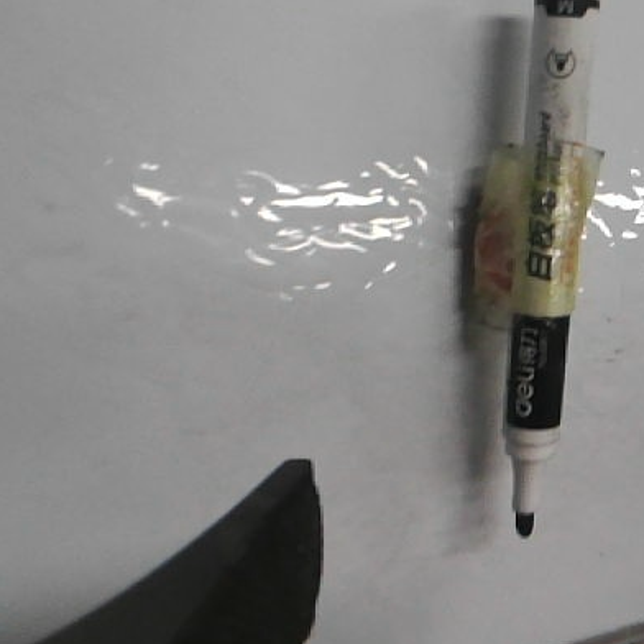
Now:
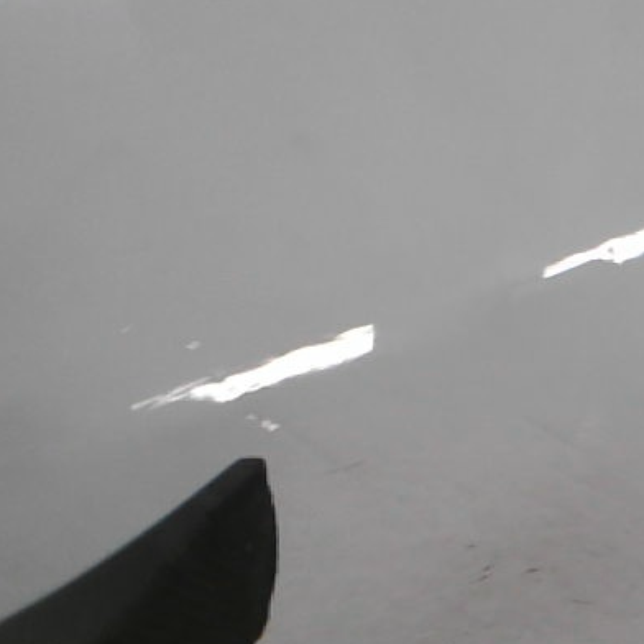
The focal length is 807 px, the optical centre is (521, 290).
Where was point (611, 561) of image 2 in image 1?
out of view
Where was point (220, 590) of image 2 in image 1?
on the gripper
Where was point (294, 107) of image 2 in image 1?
out of view
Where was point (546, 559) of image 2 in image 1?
out of view
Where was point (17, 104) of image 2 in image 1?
out of view
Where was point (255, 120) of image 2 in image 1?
out of view
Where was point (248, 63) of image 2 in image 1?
out of view
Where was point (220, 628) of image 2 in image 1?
on the gripper
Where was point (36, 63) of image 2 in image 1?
out of view
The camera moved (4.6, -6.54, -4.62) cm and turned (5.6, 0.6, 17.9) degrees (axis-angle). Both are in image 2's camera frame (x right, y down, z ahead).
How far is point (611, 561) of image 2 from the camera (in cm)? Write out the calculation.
In image 1: out of view, so can't triangulate
Estimated depth ≈ 31.0 cm
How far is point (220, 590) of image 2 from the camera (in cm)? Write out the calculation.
In image 1: it moves with the camera, so can't triangulate
Estimated depth ≈ 9.1 cm
